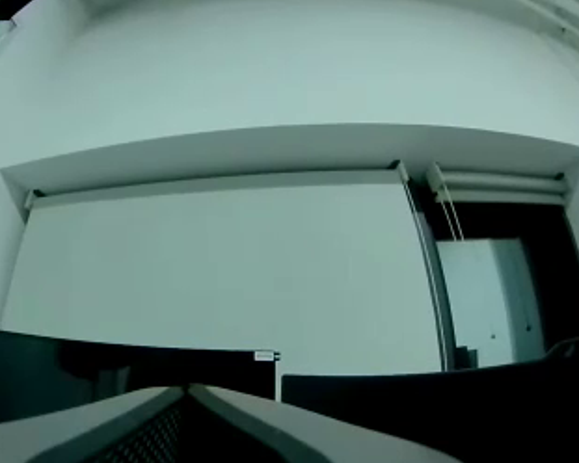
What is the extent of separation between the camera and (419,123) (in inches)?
31.14

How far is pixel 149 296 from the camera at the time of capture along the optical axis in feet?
2.112

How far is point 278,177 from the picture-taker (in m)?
0.851

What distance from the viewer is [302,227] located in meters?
0.781

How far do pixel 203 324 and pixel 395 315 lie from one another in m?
0.471

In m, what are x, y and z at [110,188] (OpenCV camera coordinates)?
(-0.568, -0.153, 0.785)

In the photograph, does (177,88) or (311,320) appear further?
(177,88)

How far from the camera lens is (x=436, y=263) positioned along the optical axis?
85.7 centimetres

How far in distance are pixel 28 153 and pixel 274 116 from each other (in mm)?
807

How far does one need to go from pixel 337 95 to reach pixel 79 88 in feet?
3.058

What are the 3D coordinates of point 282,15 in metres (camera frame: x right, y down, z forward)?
(0.029, -0.907, 1.075)

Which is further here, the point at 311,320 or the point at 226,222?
the point at 226,222

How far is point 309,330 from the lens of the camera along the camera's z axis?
662mm

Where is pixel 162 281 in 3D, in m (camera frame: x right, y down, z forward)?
(-0.321, 0.131, 0.667)

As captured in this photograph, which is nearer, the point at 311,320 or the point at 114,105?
the point at 311,320

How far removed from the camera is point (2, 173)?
0.626 meters

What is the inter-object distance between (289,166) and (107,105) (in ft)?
2.096

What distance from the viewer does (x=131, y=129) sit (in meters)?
0.710

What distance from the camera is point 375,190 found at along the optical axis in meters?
0.862

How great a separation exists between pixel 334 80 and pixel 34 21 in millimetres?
1260

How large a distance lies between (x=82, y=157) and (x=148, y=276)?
431mm
